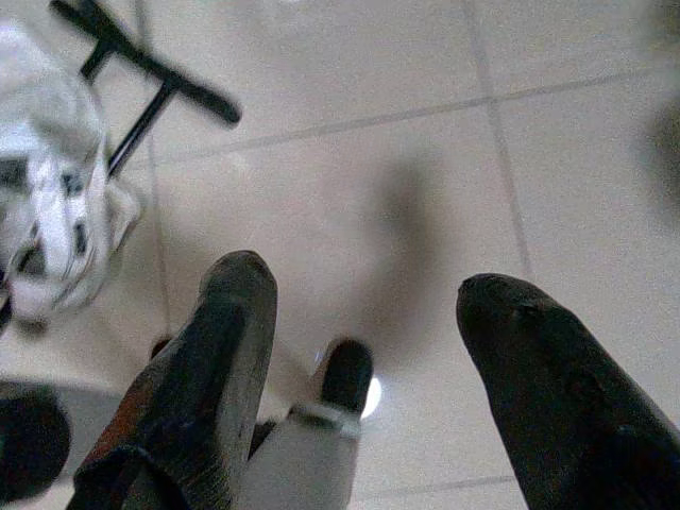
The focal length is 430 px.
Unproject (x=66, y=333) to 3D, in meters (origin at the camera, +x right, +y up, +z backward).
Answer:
(-0.448, -0.130, -0.700)

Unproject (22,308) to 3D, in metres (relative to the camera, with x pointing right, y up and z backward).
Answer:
(-0.450, -0.078, -0.607)

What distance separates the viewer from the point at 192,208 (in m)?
0.698

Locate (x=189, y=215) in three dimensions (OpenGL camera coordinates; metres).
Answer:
(-0.244, 0.062, -0.697)

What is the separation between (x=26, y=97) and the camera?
2.102 feet

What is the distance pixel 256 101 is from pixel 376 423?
0.542 meters

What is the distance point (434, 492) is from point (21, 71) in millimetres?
908

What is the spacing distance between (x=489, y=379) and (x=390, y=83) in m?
0.676

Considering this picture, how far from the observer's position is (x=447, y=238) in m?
0.657

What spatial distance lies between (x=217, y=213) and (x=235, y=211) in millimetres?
30

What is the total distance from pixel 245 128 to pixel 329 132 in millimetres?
139

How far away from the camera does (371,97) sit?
2.259 ft

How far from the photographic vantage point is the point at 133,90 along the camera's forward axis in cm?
72.1

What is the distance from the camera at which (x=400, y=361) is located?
64.4cm

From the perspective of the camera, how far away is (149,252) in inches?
27.53

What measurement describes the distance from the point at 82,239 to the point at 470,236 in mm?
588

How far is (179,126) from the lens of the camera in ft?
2.331

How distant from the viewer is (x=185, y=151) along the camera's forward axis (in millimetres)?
706
